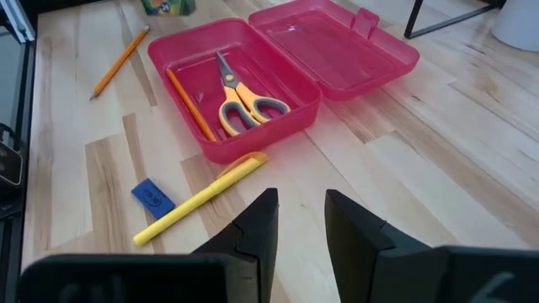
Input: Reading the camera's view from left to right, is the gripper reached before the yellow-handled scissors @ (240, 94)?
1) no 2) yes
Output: 1
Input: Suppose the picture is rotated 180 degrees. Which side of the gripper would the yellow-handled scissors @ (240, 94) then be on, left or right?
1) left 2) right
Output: 2
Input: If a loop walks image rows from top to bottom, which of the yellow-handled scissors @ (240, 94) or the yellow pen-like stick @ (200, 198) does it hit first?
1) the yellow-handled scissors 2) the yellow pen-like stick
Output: 1
